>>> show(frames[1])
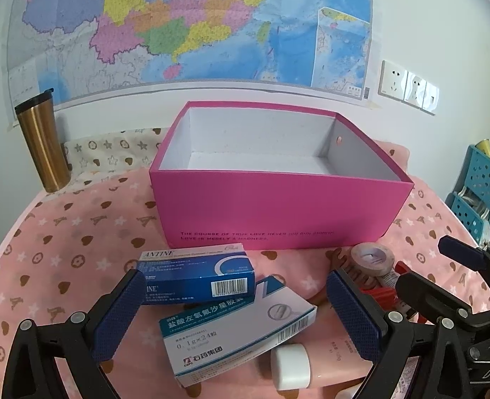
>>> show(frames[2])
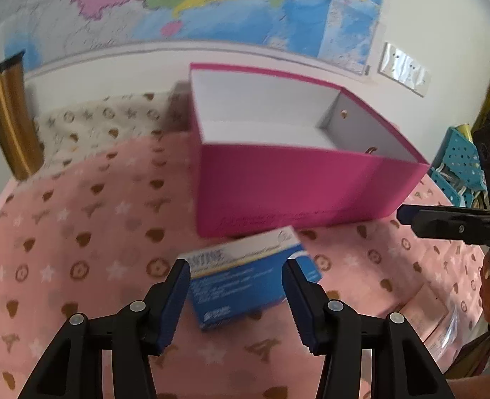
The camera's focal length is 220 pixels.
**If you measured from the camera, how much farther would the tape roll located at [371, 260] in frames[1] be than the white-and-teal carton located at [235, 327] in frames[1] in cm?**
9.0

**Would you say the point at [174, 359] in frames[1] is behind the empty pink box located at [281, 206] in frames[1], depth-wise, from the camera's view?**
No

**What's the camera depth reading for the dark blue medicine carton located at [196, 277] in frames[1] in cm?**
16.6

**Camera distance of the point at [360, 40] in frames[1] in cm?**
32.1

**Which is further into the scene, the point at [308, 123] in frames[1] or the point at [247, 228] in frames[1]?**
point at [308, 123] in frames[1]

